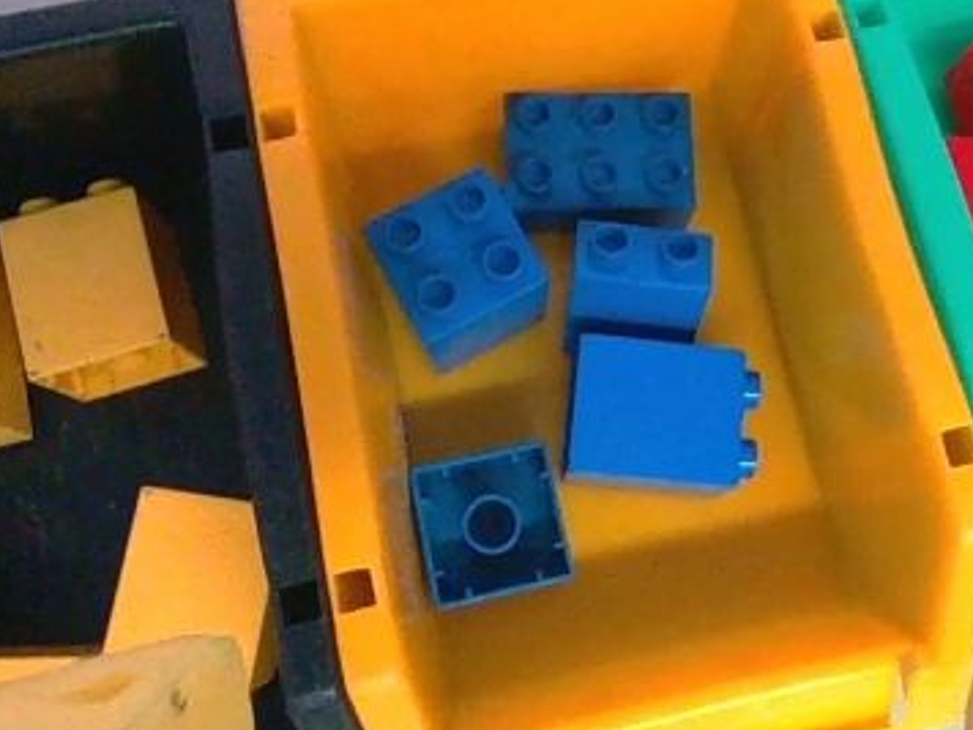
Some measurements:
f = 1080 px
Is the direct distance between the orange bin at (870, 291) and the gripper's fingertips at most 0.3 m? Write 1 for yes and 0 for no.
1

Determine whether the gripper lies to the right or left of the black bin at (269, 427) in image coordinates.
right

For the black bin at (269, 427) to reach the orange bin at (870, 291), which vertical direction in the image does it need to move?
up

